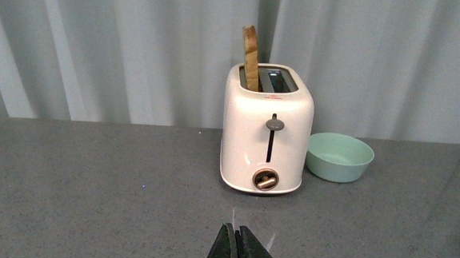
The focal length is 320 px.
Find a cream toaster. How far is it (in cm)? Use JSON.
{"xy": [266, 121], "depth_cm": 42.7}
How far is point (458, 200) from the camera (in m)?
0.524
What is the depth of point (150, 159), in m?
0.625
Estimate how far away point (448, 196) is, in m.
0.537
